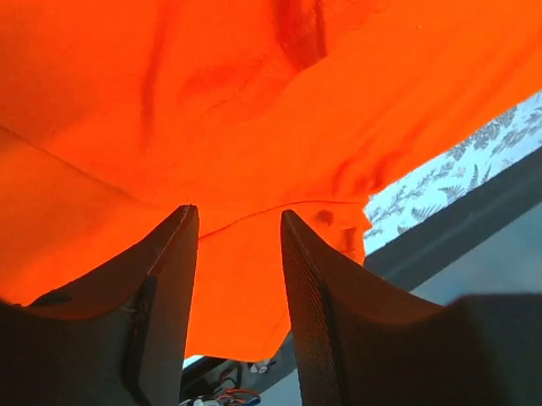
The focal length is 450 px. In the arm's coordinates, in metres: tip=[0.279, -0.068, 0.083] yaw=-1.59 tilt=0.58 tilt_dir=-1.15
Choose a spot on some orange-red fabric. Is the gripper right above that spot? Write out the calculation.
Orange-red fabric: at (113, 56)
Going straight down, the gripper lands at: (162, 127)
Gap right in the picture ≈ -0.016 m
Gap up in the picture ≈ 0.036 m
Picture right, in the arm's axes = (cos(yaw), sin(yaw)) = (cos(-1.59), sin(-1.59)) = (-0.019, -1.000)
Picture up, in the arm's axes = (-sin(yaw), cos(yaw)) = (1.000, -0.019)
Move = gap right × picture right + gap up × picture up = -0.016 × (-0.019, -1.000) + 0.036 × (1.000, -0.019) = (0.036, 0.015) m
New position = tip + move = (0.279, -0.068) + (0.036, 0.015) = (0.315, -0.053) m
Distance to move = √(0.036² + 0.015²) = 0.039 m
Lined up (within 0.02 m)? 0.039 ≥ 0.02, so no
